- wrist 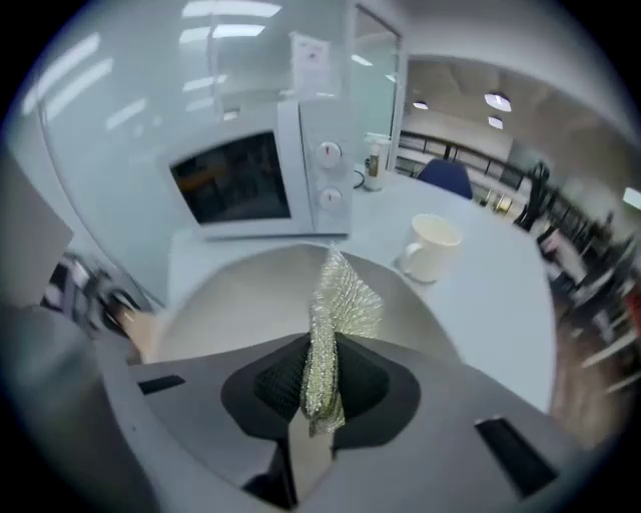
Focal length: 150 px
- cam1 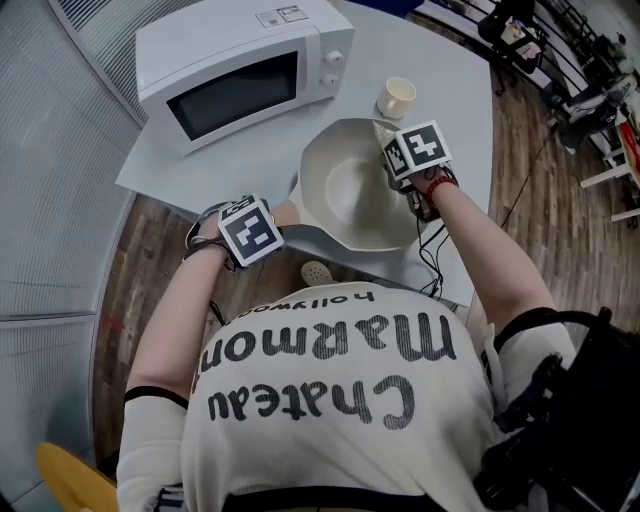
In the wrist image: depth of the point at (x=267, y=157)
8.3 inches, roughly.

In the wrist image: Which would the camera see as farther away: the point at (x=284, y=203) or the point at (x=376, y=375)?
That would be the point at (x=284, y=203).

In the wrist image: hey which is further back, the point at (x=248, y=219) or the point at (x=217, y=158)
The point at (x=248, y=219) is further.

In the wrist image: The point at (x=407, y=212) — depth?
That's 14.7 inches.

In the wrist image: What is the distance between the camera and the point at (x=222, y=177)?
Close to 9.4 inches.

